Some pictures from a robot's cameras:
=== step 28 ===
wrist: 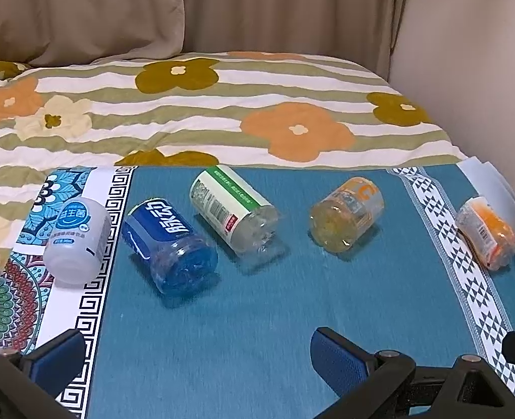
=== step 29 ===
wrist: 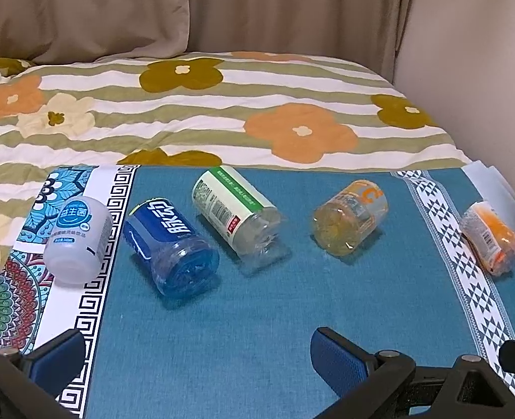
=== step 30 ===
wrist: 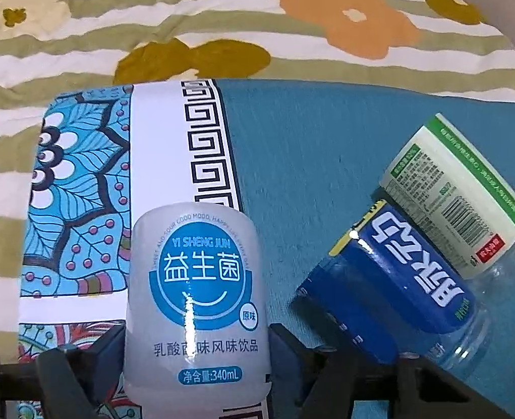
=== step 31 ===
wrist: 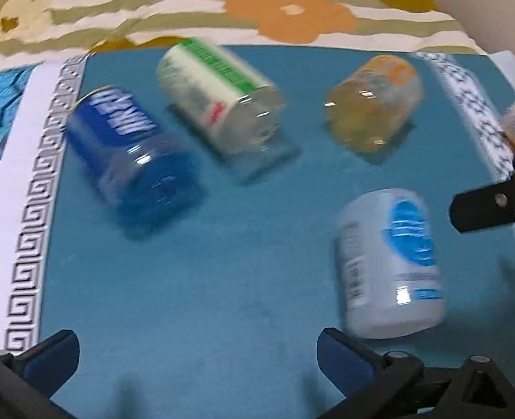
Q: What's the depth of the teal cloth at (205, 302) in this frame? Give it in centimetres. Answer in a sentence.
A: The estimated depth of the teal cloth at (205, 302) from the camera is 23.0 cm.
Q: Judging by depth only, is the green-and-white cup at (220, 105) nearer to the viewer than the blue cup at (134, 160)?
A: no
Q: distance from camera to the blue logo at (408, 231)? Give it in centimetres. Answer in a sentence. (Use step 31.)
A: The range from the camera to the blue logo at (408, 231) is 19.8 cm.
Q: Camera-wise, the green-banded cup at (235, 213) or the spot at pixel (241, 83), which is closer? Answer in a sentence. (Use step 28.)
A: From the camera's viewpoint, the closer of the green-banded cup at (235, 213) and the spot at pixel (241, 83) is the green-banded cup at (235, 213).
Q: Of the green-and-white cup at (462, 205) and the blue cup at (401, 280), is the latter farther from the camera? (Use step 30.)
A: no
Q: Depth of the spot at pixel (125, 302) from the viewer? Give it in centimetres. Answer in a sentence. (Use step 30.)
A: The spot at pixel (125, 302) is at a depth of 18.3 cm.
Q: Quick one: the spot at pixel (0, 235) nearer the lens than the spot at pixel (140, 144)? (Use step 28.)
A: yes
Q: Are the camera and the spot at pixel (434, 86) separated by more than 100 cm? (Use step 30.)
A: no
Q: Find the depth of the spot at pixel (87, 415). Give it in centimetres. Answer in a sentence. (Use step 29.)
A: Relative to the camera, the spot at pixel (87, 415) sits at a depth of 25.4 cm.
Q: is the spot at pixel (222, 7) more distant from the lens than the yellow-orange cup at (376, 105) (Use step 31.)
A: yes
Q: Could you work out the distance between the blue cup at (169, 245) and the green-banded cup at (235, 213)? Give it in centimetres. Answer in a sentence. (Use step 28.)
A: The actual distance between the blue cup at (169, 245) and the green-banded cup at (235, 213) is close to 7.6 cm.
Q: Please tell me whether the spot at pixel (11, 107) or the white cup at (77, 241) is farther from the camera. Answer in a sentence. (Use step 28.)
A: Between the spot at pixel (11, 107) and the white cup at (77, 241), the more distant from the lens is the spot at pixel (11, 107).
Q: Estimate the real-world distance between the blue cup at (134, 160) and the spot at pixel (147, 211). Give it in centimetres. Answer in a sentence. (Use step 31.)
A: The straight-line distance between the blue cup at (134, 160) and the spot at pixel (147, 211) is 4.2 cm.
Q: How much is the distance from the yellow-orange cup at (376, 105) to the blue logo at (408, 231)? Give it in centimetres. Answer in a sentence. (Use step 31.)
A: From the yellow-orange cup at (376, 105) to the blue logo at (408, 231) it is 10.7 cm.
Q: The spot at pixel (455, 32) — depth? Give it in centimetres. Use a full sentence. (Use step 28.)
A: The distance between the camera and the spot at pixel (455, 32) comes out to 105.9 cm.
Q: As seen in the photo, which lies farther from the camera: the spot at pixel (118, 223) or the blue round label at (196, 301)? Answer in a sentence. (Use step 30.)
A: Checking the spot at pixel (118, 223) against the blue round label at (196, 301), the farther from the camera turns out to be the spot at pixel (118, 223).
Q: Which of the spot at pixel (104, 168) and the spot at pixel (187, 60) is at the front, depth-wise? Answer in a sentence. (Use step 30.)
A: Between the spot at pixel (187, 60) and the spot at pixel (104, 168), the nearer to the camera turns out to be the spot at pixel (104, 168).
